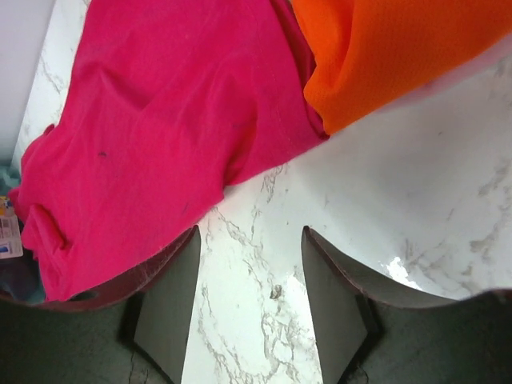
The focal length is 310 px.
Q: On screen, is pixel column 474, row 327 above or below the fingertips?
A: Below
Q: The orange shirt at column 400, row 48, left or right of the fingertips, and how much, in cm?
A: Right: 4.7 centimetres
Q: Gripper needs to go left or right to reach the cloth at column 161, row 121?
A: Left
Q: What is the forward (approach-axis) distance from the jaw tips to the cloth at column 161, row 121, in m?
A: 0.142 metres
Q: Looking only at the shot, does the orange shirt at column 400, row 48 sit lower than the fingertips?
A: No
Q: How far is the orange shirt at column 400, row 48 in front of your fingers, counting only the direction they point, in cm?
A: 1.6 centimetres
